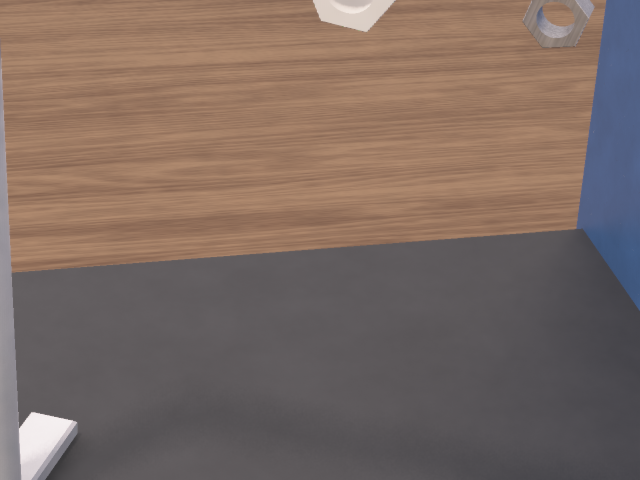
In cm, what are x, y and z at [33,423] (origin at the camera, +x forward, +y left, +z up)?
(109.2, 17.2, -11.0)

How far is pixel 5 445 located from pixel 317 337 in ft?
0.893

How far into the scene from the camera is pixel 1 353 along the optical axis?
3.194 feet

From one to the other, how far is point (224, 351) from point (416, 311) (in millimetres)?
141

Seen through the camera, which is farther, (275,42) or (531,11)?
(275,42)

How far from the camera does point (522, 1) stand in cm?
399.0

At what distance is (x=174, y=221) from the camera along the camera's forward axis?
308.3 centimetres

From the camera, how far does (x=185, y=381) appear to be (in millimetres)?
1158

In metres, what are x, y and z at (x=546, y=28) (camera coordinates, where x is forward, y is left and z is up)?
(0.798, -0.099, 0.093)

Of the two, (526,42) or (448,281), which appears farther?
(526,42)

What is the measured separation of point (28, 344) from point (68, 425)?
0.111 meters

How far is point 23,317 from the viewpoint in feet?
3.985

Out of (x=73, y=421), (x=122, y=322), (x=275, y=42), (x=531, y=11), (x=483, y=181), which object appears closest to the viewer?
(x=531, y=11)

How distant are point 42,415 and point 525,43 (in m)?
2.807

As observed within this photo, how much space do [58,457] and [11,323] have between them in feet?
0.442

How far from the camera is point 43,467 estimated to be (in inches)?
41.65

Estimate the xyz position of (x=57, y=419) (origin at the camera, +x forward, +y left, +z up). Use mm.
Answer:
(1097, 158, -108)

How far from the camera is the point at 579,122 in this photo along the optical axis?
11.421ft

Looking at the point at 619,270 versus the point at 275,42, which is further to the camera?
the point at 275,42

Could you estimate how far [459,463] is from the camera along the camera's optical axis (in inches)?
43.17

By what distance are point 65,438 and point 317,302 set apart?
0.768ft

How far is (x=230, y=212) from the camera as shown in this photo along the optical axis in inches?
122.78

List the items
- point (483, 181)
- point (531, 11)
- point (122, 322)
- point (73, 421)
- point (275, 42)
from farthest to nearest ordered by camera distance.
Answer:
point (275, 42) → point (483, 181) → point (122, 322) → point (73, 421) → point (531, 11)
